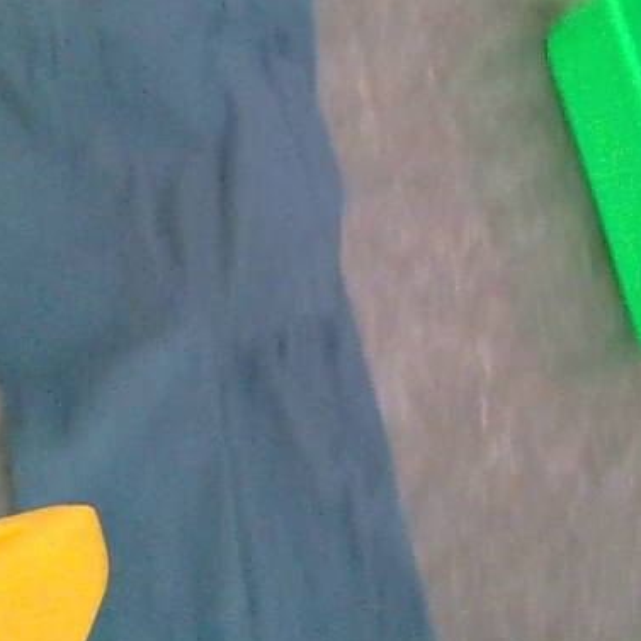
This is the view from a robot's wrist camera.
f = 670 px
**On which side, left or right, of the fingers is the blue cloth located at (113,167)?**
left

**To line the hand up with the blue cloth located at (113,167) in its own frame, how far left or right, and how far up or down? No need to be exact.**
left: 17 cm, down: 3 cm

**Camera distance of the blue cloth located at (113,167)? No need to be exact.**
35 cm

